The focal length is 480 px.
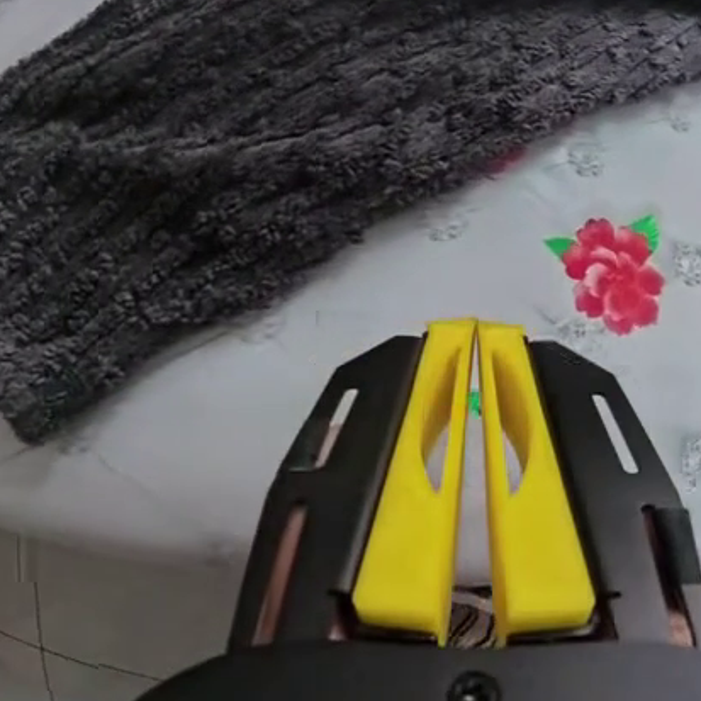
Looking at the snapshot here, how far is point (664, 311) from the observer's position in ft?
0.920

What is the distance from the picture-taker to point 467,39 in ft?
0.900

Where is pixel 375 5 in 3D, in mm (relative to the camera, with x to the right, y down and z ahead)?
(4, -228, 272)

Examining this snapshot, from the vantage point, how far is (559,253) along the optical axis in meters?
0.280

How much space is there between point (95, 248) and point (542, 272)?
261 mm

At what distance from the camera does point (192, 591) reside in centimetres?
25.1

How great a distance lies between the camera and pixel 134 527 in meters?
0.254

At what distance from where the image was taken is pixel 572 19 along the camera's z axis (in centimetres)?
28.5

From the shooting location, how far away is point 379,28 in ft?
0.903

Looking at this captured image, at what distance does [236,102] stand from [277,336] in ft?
0.462

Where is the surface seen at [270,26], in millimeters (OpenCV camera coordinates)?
(-62, -200, 264)

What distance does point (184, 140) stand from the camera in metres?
0.257

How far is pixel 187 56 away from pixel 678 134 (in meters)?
0.374

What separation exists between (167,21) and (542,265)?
0.972 ft

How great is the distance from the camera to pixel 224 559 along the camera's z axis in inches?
10.09

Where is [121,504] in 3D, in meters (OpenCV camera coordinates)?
(-0.131, 0.084, 0.252)

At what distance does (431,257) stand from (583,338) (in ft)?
0.354

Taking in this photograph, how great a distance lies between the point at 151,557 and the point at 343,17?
0.343 metres
